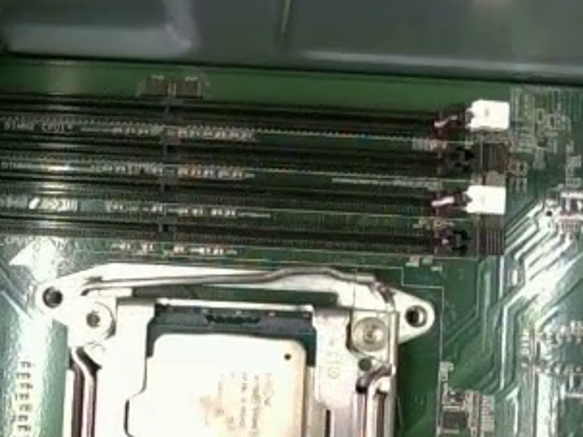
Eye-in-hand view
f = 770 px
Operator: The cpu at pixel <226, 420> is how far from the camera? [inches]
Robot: It's roughly 7.4 in from the lens.
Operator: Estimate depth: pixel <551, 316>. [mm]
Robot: 202 mm from the camera.
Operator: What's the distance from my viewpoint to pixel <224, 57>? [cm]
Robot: It's about 20.0 cm away.
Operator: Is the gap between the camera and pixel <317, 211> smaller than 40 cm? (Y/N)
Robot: Y
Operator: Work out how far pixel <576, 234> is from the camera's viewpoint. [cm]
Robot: Maybe 20.4 cm.
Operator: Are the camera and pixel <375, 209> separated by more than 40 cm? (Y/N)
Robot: N
